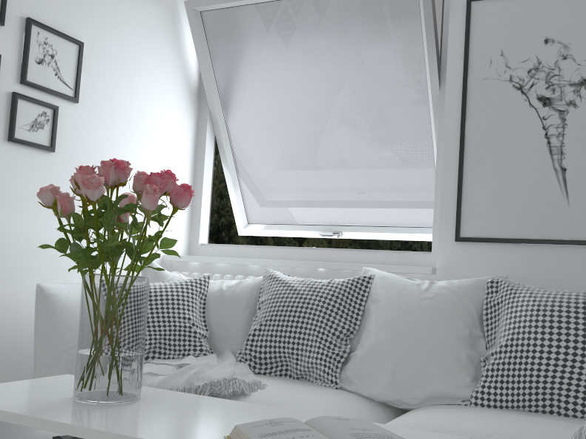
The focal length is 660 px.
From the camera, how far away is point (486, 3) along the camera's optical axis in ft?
9.34

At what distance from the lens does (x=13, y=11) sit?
2624 mm

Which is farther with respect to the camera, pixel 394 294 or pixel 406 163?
pixel 406 163

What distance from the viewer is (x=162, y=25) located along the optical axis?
341cm

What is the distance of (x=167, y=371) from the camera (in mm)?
2337

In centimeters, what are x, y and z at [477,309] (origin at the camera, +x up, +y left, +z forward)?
(-32, -66, 232)

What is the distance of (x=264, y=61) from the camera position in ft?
11.3

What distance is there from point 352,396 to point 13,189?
5.04 feet

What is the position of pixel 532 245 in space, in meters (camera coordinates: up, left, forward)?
(-0.10, -0.98, 2.65)

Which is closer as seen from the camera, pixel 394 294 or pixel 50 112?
pixel 394 294

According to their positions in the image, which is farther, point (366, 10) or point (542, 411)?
point (366, 10)

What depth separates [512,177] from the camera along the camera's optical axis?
271 centimetres

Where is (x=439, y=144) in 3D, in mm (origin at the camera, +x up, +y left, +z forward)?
(344, -676, 3023)

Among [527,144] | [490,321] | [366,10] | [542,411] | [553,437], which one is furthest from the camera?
[366,10]

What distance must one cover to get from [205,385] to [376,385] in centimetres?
59

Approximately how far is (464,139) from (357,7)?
82 cm

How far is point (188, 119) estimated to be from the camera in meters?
3.61

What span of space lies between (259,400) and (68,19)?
1829mm

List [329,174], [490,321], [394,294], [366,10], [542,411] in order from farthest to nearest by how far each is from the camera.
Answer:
[329,174], [366,10], [394,294], [490,321], [542,411]

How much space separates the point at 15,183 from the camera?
2631mm

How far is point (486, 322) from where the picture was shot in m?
2.30

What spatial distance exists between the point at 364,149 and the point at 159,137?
3.44ft

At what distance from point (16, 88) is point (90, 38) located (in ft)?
1.59
